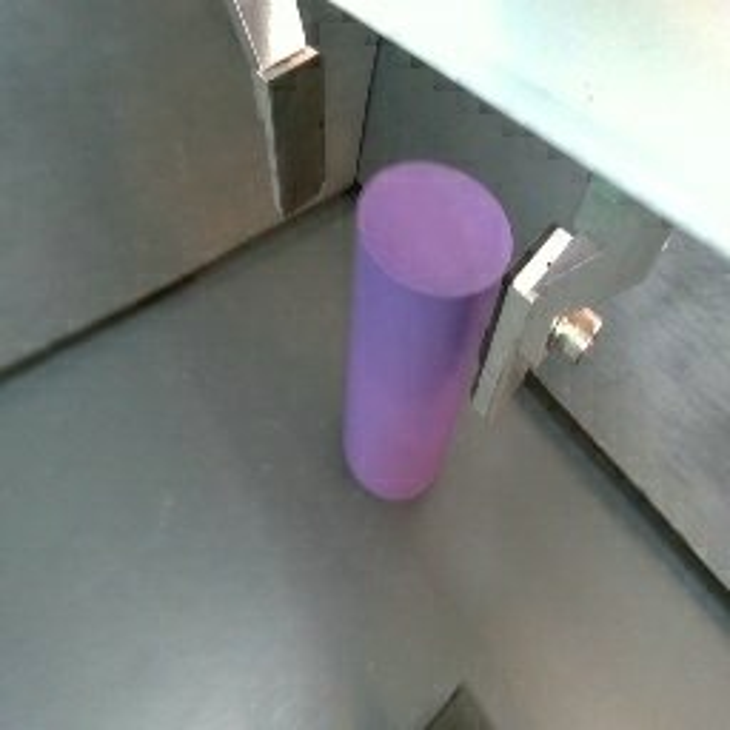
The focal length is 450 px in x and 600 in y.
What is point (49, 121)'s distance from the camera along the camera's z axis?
215mm

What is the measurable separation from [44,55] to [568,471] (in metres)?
0.296

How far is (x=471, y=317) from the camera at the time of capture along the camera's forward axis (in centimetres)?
13.5

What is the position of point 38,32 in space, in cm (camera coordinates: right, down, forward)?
(-15.1, -11.9, 21.0)

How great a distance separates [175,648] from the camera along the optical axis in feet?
0.558

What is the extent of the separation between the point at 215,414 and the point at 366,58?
205 mm

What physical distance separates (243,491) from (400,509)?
72mm

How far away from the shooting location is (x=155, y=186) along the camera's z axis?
0.240 meters

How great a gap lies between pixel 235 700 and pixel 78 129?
0.212m

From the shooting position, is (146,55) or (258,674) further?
(146,55)

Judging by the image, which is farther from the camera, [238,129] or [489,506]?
[238,129]

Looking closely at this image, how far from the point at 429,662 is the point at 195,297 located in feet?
0.611

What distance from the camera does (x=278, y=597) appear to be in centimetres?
18.2

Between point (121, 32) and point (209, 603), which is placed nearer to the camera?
point (209, 603)

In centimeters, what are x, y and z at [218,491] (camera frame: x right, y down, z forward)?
(-6.2, 4.2, 20.1)

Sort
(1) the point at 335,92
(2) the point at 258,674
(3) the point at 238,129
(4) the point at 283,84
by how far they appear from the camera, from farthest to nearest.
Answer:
1. (1) the point at 335,92
2. (3) the point at 238,129
3. (2) the point at 258,674
4. (4) the point at 283,84

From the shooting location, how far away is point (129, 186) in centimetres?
23.4

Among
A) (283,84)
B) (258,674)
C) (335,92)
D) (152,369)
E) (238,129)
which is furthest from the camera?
(335,92)

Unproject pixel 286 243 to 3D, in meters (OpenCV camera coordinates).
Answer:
(-0.044, -0.059, 0.282)

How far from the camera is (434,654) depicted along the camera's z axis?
0.176 metres

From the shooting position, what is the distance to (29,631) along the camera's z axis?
0.169m

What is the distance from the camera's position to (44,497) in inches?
7.61
